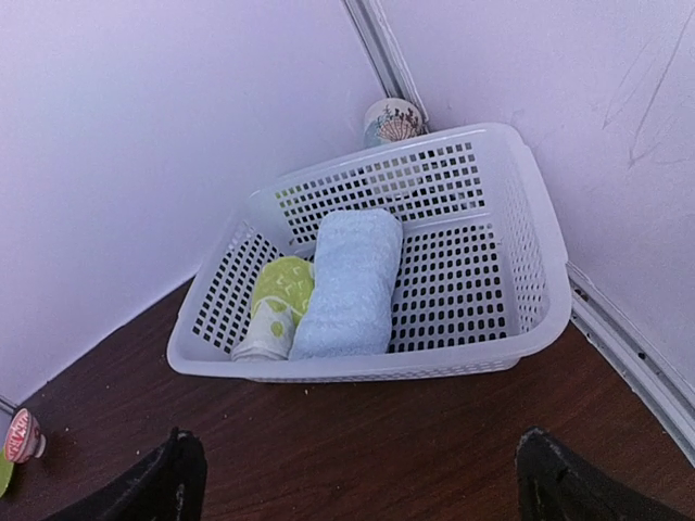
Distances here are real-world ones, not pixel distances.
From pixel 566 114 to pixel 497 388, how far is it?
0.232 m

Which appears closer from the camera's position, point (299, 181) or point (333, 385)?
point (333, 385)

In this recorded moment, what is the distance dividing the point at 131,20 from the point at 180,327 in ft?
1.382

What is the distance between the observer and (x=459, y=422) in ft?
0.893

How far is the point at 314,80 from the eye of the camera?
511mm

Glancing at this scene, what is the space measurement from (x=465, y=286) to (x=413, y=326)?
66mm

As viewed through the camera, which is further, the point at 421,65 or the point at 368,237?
the point at 421,65

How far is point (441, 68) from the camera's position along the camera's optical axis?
410 mm

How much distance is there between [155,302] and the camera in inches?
23.28

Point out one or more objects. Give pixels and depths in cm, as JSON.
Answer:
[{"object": "patterned cup", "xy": [391, 119], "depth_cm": 48.2}, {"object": "white slotted basket", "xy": [543, 315], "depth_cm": 21.0}, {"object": "pale blue towel", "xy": [350, 282], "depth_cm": 34.2}]

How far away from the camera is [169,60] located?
0.423 meters

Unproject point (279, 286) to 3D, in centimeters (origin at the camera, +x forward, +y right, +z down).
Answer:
(37.4, -7.5, 2.8)

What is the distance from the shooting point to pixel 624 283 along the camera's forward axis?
0.271 meters

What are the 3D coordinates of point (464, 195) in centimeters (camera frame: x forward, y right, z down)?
(40.3, 12.7, -7.1)

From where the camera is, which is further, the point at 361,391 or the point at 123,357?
the point at 123,357

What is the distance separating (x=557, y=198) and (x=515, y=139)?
0.237 feet

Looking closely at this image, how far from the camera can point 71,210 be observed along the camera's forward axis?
0.482m

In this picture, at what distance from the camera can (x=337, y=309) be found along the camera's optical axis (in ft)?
1.077
